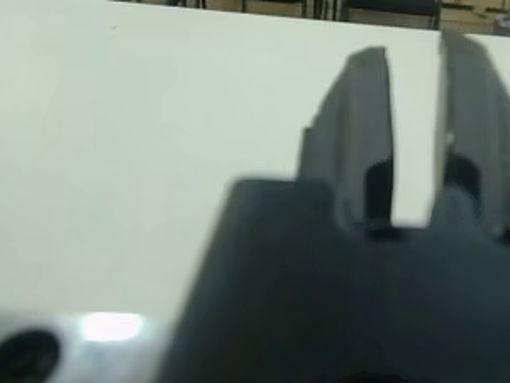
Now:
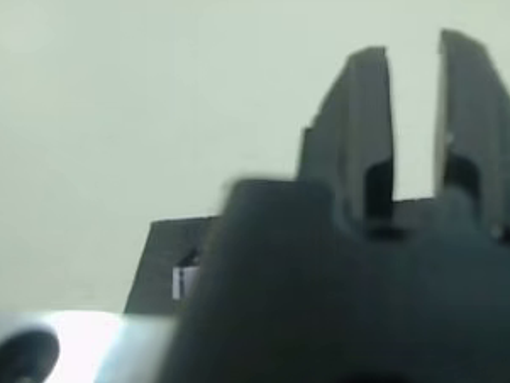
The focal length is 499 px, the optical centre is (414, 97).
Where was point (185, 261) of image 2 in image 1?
out of view
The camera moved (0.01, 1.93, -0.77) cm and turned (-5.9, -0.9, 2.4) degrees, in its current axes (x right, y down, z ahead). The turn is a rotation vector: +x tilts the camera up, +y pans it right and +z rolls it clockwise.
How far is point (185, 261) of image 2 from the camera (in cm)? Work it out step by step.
Same point in image 1: out of view, so can't triangulate
Depth by eye ≈ 17.0 cm
